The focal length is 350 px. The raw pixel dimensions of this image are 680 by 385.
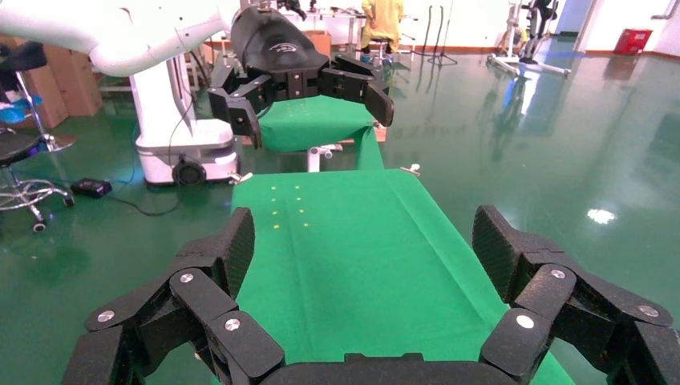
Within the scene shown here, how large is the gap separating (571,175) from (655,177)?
529 mm

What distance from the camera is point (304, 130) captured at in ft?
4.71

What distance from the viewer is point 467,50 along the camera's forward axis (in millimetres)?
4762

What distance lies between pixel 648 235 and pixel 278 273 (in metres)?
1.96

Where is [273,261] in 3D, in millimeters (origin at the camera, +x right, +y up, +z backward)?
(-149, -141, -754)

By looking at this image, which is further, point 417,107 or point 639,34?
point 639,34

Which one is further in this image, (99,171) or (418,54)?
(418,54)

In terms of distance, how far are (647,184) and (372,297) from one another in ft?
7.75

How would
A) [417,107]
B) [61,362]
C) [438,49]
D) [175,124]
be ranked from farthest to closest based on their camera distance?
[438,49]
[417,107]
[175,124]
[61,362]

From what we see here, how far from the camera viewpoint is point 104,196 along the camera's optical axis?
6.064 ft

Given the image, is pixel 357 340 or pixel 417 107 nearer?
pixel 357 340

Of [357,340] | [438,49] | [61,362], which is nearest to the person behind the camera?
[357,340]

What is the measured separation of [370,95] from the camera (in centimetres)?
29.5

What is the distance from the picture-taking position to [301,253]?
785 mm

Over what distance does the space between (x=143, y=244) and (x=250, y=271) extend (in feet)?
3.56

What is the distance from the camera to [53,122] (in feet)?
8.20

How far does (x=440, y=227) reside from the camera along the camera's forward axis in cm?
87.6

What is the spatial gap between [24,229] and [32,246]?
6.57 inches

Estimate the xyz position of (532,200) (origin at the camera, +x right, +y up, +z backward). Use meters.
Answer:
(1.091, -0.021, -1.993)

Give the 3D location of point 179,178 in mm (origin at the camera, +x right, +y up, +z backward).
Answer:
(-908, 100, -1941)

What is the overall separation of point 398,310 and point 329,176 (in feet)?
1.71

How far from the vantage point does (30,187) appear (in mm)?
1826

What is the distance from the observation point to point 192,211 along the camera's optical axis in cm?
177.1
